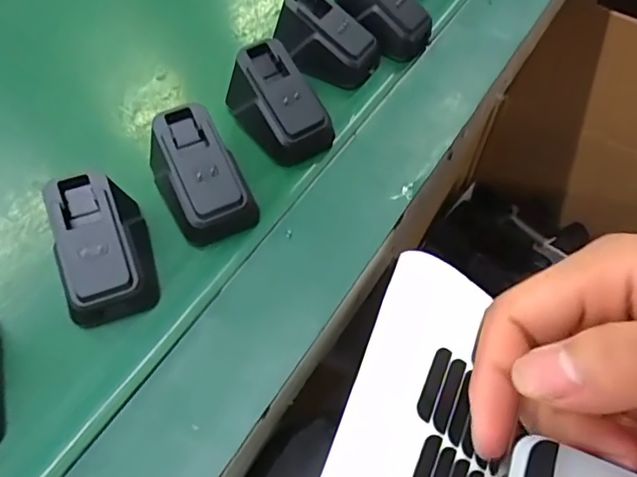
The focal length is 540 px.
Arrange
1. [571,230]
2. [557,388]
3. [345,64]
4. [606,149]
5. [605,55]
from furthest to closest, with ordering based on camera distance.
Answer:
1. [571,230]
2. [606,149]
3. [605,55]
4. [345,64]
5. [557,388]

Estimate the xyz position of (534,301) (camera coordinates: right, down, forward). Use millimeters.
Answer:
(69, 20, 172)

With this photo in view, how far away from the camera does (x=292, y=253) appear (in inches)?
10.89

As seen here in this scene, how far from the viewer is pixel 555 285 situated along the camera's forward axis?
17.1 cm

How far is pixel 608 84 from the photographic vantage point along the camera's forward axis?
0.716 meters

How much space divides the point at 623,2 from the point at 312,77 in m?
1.720

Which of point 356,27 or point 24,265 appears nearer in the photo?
point 24,265

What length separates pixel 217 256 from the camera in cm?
28.5

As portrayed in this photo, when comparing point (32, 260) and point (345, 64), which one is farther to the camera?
point (345, 64)

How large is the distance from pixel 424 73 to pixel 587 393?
256 millimetres

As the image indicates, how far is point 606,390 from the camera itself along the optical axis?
5.64 inches

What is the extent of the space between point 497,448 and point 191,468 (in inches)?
4.79

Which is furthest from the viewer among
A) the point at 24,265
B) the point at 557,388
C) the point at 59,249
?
the point at 24,265

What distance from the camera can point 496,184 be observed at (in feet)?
3.058

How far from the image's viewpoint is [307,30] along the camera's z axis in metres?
0.343

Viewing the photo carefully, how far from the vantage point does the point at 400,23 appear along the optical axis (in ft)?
1.179

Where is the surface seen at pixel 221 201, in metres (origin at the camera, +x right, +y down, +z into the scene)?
(-0.050, -0.019, 0.276)

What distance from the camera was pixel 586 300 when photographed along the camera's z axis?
0.548 ft

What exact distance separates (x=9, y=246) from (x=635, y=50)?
0.707 meters

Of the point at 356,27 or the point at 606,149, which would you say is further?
the point at 606,149

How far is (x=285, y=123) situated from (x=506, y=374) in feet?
0.625

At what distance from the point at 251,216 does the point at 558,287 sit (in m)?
0.167

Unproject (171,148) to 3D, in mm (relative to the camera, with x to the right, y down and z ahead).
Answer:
(-75, -46, 276)
